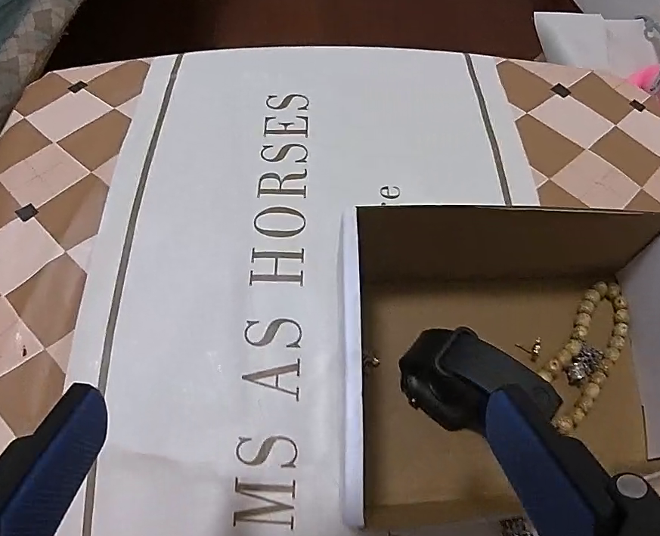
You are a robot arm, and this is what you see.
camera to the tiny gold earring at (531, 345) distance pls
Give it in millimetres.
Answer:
231 mm
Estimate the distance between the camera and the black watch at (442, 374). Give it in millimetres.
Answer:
180 mm
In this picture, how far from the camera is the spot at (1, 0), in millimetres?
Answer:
312 mm
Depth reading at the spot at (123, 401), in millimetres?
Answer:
213 mm
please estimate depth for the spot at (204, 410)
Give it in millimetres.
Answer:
214 mm
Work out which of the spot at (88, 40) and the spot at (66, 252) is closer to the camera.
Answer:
the spot at (66, 252)
